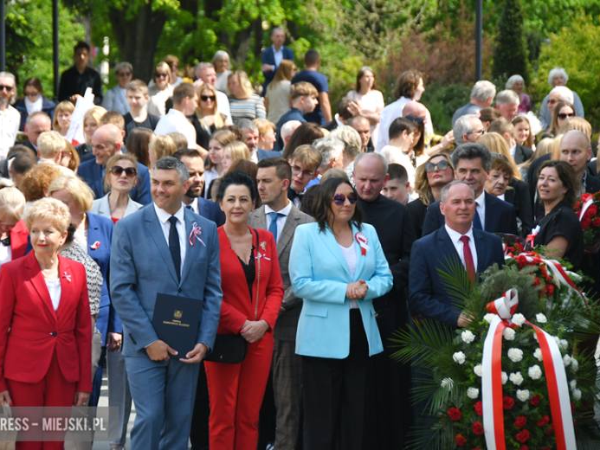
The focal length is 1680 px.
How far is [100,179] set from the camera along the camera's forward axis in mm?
17365

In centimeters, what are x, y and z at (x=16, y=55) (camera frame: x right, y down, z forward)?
(-732, -436, 4331)

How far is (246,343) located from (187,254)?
1059mm

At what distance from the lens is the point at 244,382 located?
12.2 metres

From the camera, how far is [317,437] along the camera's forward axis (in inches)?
479

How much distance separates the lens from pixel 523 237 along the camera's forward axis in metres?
16.5

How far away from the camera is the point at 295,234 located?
12.6 metres

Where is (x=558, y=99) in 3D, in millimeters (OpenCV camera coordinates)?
(3920, -1901, 25566)

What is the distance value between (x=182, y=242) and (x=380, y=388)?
212cm

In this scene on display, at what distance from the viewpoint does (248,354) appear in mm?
12264

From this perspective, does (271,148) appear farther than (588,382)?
Yes

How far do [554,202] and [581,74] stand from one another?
23.5m

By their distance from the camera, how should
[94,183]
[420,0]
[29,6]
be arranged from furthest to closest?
[420,0] → [29,6] → [94,183]

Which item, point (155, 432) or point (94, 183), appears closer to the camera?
point (155, 432)

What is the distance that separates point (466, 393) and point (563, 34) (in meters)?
34.6

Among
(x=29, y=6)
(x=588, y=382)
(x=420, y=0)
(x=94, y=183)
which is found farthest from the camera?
(x=420, y=0)

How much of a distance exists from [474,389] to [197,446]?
385 centimetres

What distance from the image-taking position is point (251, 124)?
2020 centimetres

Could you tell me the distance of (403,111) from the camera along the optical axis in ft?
71.9

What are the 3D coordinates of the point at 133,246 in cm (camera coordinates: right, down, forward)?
(-112, 14, 1134)

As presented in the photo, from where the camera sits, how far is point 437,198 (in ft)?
49.6

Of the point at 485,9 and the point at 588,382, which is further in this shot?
the point at 485,9

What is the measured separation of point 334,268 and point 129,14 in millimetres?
33408
